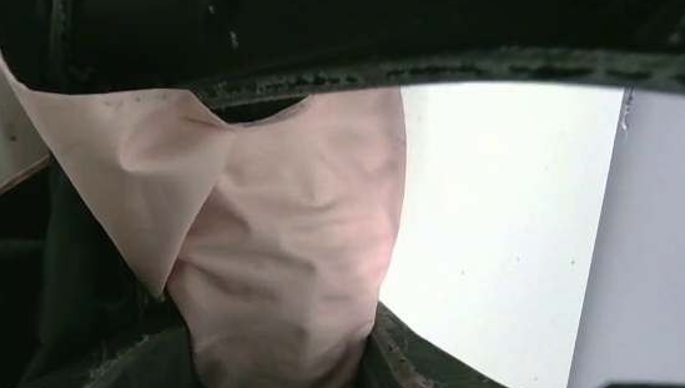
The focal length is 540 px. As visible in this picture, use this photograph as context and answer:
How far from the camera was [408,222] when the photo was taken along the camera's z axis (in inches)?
10.47

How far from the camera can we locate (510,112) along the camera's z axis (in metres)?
0.340

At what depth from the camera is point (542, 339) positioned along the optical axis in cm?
52.6

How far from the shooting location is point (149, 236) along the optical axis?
9.2cm

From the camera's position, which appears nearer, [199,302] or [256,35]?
[256,35]

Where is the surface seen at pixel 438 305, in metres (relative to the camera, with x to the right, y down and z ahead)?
(0.055, 0.065, 0.316)

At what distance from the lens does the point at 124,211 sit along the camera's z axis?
8.9 cm

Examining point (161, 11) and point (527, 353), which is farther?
point (527, 353)

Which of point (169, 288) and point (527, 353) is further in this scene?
point (527, 353)

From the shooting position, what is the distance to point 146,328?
0.102m

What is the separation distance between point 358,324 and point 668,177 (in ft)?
1.806

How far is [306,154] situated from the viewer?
0.311 feet

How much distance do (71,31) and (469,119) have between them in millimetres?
238

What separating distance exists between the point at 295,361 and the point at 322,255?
0.021 metres

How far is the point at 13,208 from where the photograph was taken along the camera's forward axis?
114mm

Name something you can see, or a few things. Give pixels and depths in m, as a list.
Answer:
- canopy (295, 233): 0.095 m

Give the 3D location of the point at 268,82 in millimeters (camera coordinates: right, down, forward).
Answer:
(-10, -15, 73)

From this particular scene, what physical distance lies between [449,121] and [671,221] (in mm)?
397
